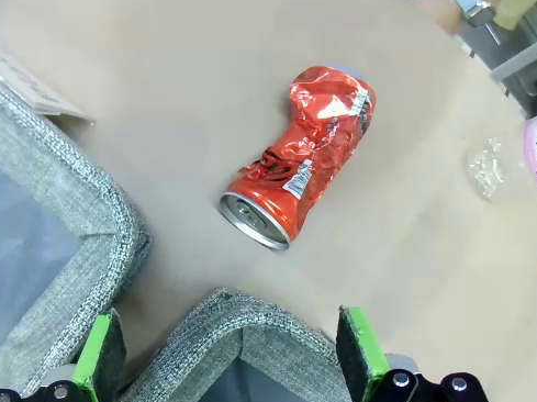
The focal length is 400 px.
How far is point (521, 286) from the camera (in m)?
0.296
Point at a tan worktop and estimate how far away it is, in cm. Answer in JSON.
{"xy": [197, 44], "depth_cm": 27.6}
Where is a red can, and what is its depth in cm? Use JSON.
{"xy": [303, 158], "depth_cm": 23.6}
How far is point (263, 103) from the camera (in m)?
0.278
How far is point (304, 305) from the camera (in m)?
0.264
